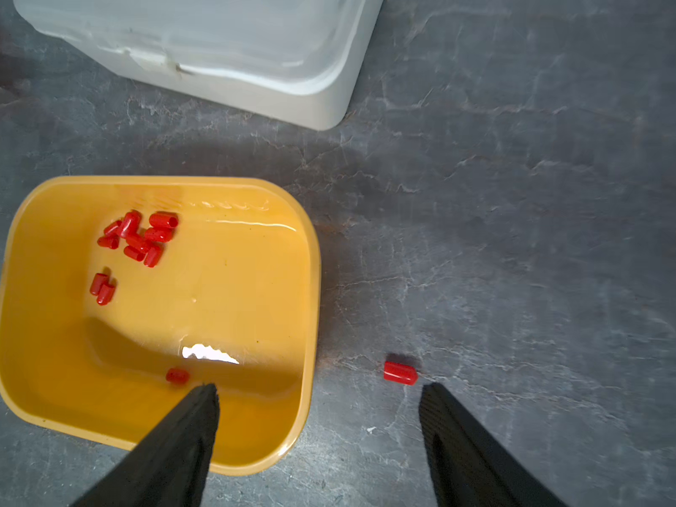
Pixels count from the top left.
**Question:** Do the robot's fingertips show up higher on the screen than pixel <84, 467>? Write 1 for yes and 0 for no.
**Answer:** 1

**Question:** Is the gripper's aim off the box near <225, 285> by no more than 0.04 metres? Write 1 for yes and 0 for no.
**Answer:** 0

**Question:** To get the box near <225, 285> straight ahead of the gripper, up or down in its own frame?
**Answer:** down

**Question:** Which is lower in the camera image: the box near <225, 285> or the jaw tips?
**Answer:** the jaw tips

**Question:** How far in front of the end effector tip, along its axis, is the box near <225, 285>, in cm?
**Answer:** 14.0

